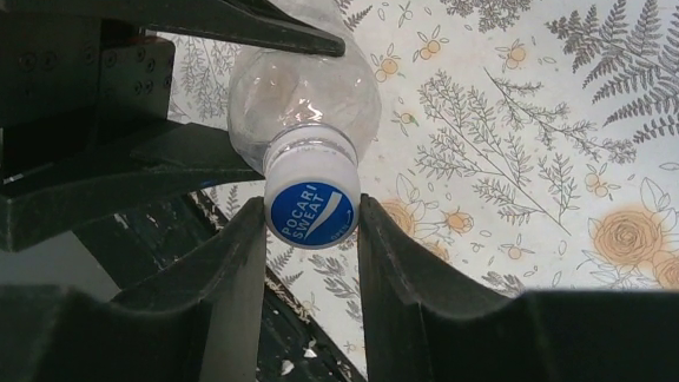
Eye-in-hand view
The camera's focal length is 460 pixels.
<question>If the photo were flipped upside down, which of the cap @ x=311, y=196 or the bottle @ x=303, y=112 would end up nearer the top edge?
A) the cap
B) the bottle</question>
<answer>A)</answer>
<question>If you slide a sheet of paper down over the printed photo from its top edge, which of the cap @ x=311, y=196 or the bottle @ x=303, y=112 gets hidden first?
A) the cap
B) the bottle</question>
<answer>B)</answer>
